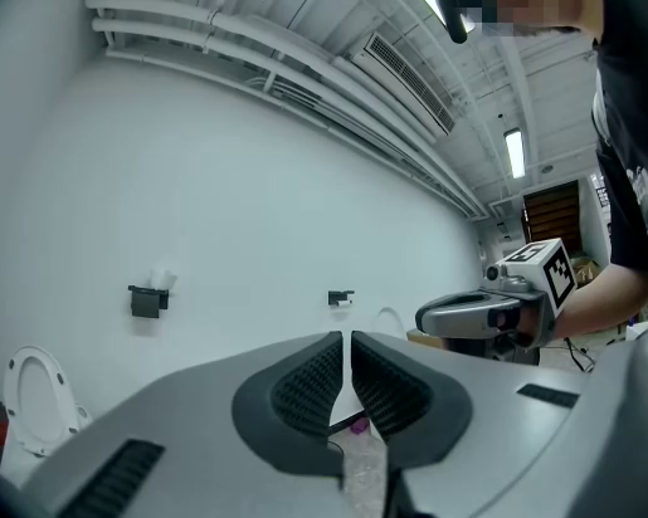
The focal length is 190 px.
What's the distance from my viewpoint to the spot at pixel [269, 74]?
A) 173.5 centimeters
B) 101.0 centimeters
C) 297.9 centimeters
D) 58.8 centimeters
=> B
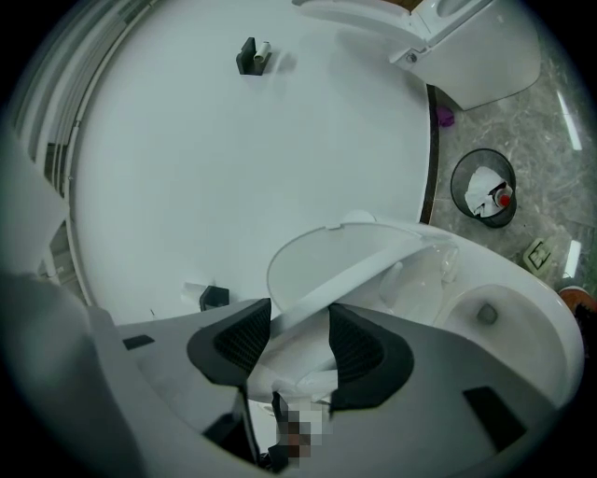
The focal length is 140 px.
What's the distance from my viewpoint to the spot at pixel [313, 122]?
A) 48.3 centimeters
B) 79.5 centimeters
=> A
